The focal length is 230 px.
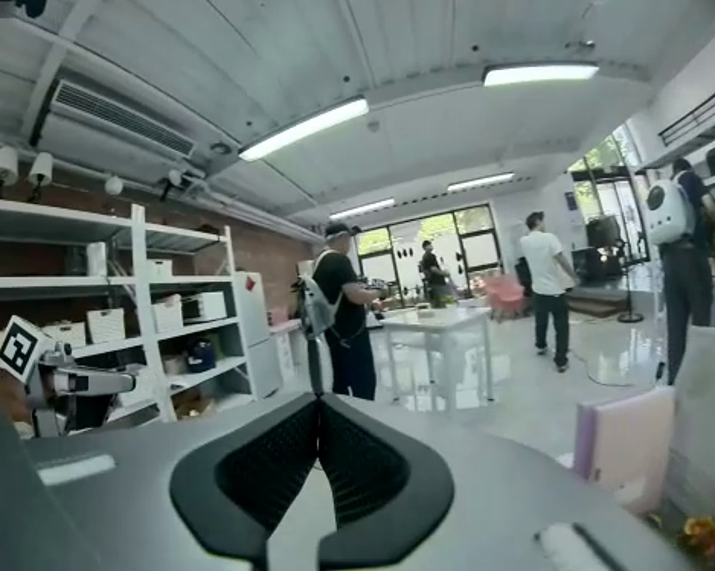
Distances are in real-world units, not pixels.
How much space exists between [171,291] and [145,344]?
0.888 meters

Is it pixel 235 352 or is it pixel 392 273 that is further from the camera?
pixel 392 273

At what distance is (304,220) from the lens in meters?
5.013

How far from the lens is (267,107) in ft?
5.610

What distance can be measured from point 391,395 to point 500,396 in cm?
105.4

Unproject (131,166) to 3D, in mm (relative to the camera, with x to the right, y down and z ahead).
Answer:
(-2071, -1133, 1389)

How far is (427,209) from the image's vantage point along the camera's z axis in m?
5.194

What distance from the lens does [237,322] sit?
2.138 meters

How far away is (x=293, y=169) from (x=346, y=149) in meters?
0.812

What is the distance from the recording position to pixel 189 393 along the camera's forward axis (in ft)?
6.235

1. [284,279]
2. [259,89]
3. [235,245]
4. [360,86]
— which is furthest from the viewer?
[284,279]

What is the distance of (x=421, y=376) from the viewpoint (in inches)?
103.36

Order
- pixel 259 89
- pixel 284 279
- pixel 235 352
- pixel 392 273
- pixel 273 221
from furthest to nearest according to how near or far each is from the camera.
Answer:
pixel 392 273 → pixel 284 279 → pixel 273 221 → pixel 235 352 → pixel 259 89

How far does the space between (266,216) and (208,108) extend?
6.768 ft

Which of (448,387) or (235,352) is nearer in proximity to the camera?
(448,387)

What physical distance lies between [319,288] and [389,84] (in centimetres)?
198.8

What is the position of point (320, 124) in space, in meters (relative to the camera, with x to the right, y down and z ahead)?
(-0.269, -1.357, 1.677)

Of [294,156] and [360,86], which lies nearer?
[360,86]

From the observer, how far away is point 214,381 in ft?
7.431

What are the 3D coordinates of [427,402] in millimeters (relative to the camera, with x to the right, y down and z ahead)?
(674, 1086, 2030)

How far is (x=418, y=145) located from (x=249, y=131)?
2250 mm

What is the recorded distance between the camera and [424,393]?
2.221m

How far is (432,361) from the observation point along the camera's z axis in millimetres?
2447
